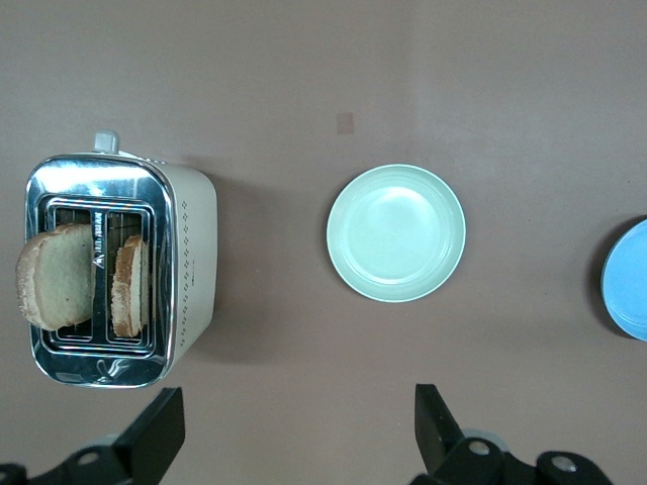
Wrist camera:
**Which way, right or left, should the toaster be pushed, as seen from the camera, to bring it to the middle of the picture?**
right

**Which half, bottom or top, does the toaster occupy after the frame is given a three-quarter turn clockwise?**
bottom

